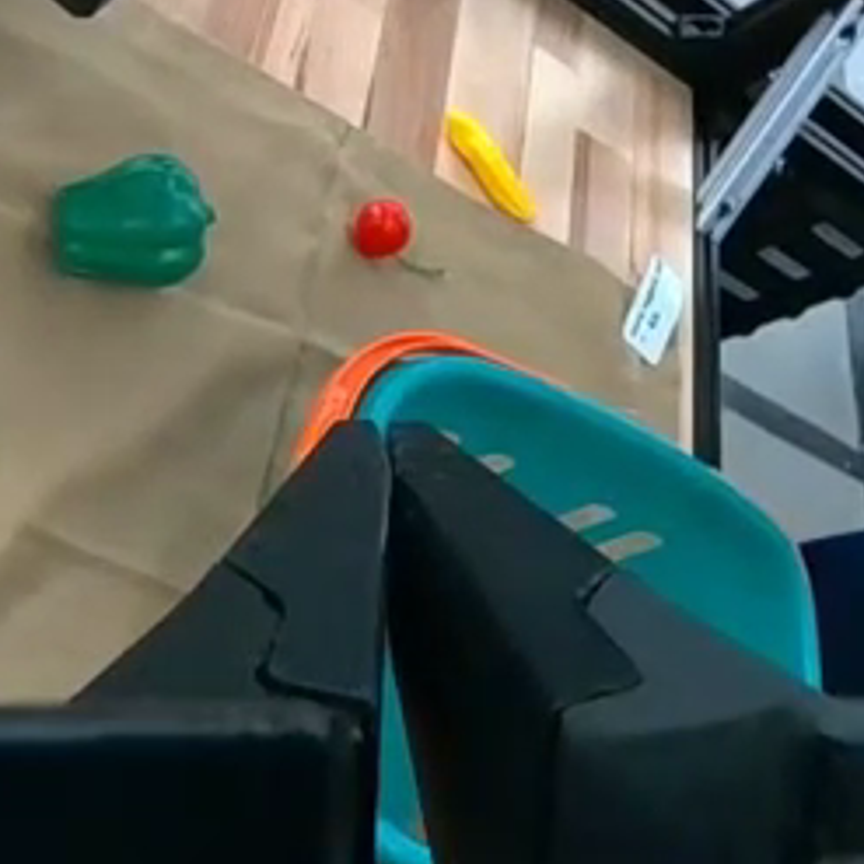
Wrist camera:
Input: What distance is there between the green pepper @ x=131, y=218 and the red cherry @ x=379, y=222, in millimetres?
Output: 133 millimetres
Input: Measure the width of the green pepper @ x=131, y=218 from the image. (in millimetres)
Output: 56 millimetres
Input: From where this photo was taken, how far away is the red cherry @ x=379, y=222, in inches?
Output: 19.2 inches
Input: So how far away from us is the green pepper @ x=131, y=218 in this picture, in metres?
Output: 0.393 metres
